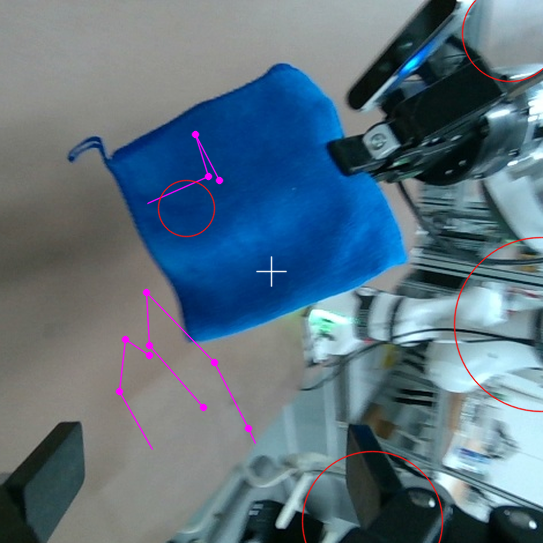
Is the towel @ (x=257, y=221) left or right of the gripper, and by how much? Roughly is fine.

21 mm to the right

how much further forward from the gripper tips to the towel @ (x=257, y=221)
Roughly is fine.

182 mm

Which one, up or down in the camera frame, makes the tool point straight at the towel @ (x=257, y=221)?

up

